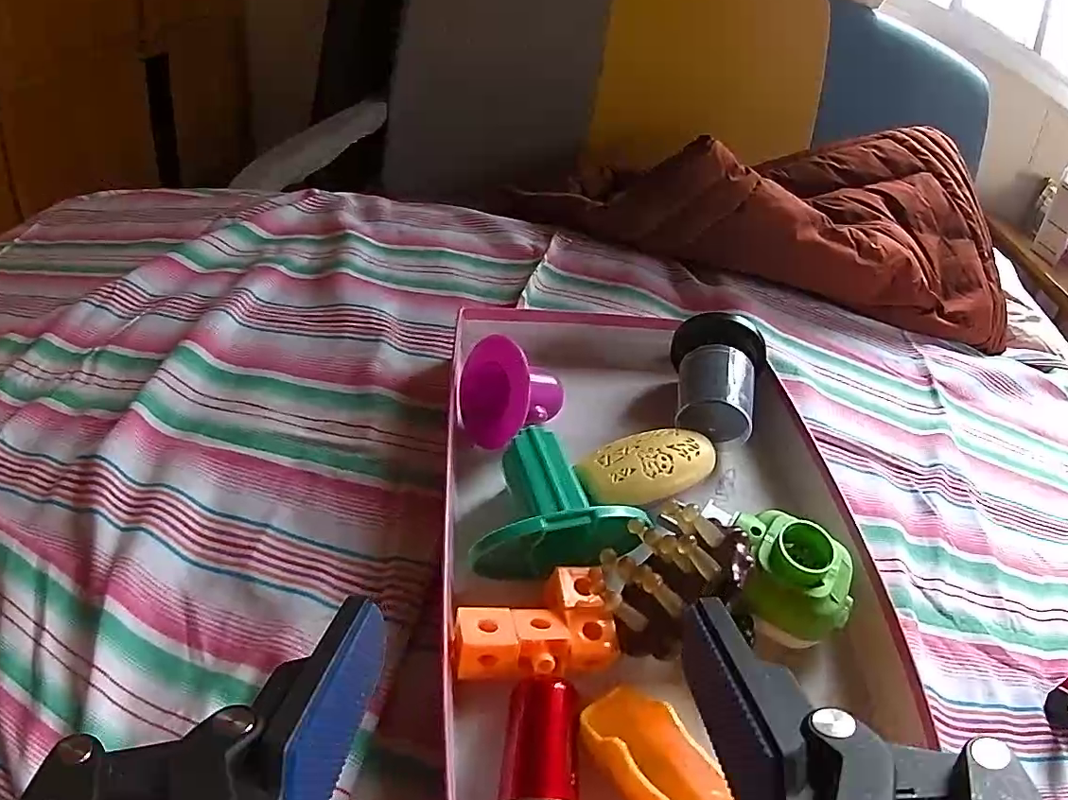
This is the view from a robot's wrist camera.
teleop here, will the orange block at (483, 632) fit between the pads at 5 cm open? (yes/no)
Yes.
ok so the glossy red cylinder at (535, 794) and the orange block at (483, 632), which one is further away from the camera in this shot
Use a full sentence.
Looking at the glossy red cylinder at (535, 794) and the orange block at (483, 632), the one further back is the orange block.
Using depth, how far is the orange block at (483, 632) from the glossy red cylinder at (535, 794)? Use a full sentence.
Between the orange block at (483, 632) and the glossy red cylinder at (535, 794), the distance is 6.2 cm.
